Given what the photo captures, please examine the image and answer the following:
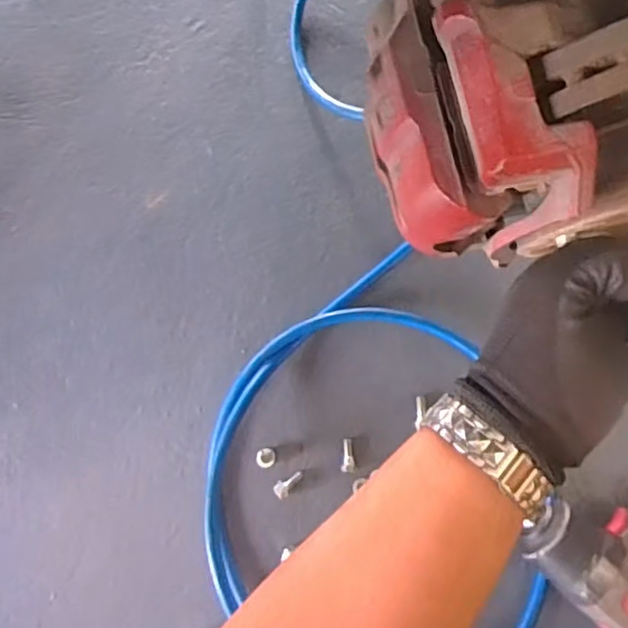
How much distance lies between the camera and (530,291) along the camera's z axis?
0.978 ft

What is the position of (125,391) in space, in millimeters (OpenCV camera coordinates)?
(-198, 81, 675)

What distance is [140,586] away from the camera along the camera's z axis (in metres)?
0.65

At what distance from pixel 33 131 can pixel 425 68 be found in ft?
1.88

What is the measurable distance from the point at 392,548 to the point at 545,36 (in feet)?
0.73

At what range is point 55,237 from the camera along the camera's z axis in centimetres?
70.3

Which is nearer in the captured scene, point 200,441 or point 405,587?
point 405,587

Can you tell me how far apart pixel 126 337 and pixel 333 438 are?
0.24 meters

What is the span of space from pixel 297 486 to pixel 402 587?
15.03 inches

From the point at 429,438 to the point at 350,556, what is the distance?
65 mm

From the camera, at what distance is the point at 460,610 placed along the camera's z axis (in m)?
0.29

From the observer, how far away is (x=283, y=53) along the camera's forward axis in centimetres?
72.5

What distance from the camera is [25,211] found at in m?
0.70

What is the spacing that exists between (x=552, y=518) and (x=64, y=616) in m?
0.48

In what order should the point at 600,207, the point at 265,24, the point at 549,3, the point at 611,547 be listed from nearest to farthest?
the point at 549,3 → the point at 600,207 → the point at 611,547 → the point at 265,24

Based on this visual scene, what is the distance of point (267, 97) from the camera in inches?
28.47

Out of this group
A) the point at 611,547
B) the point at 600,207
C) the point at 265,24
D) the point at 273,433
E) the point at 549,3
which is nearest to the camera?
the point at 549,3

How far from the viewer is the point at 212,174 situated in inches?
27.87

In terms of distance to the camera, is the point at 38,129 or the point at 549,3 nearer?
the point at 549,3

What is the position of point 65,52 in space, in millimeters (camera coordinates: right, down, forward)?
(-289, -304, 720)

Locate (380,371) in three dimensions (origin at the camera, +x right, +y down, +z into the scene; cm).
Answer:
(7.0, 6.1, 68.2)

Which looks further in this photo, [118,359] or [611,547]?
[118,359]

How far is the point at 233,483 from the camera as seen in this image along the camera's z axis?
65.8 centimetres
